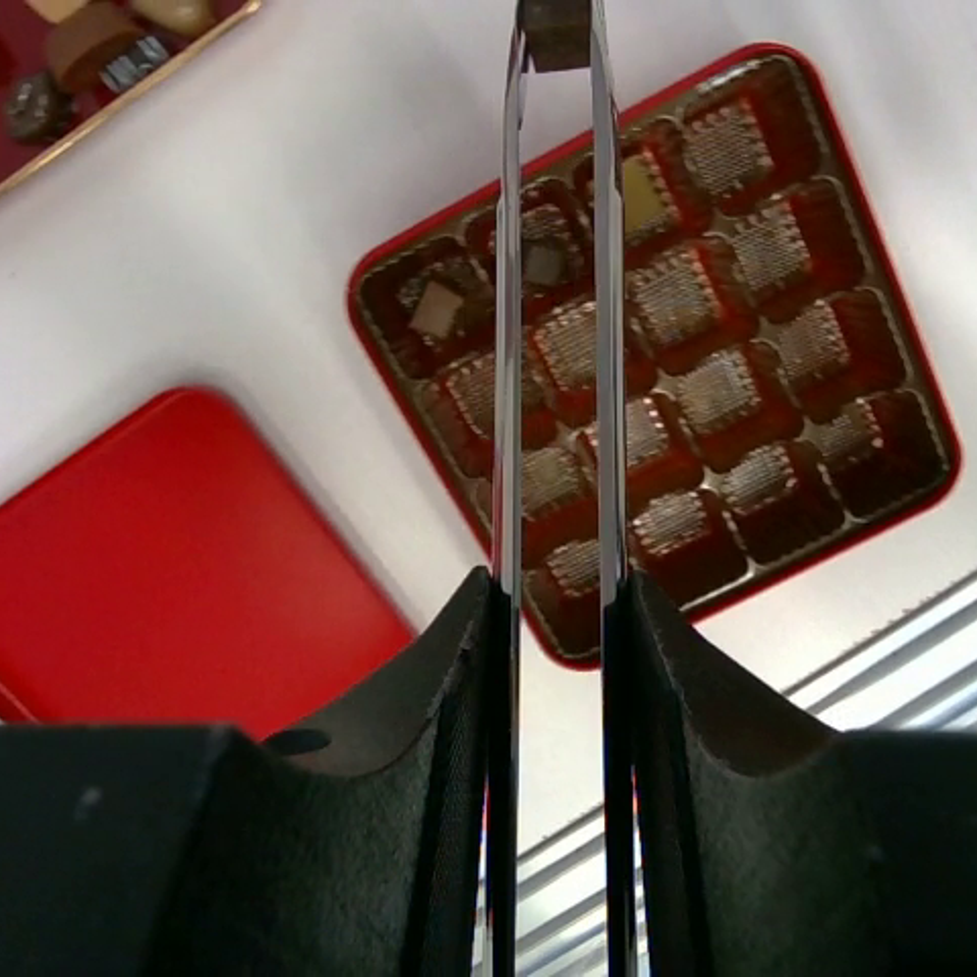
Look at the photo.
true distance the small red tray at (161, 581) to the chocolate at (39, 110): 0.194 m.
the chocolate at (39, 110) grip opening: 0.025 m.
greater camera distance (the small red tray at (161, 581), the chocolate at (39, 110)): The small red tray.
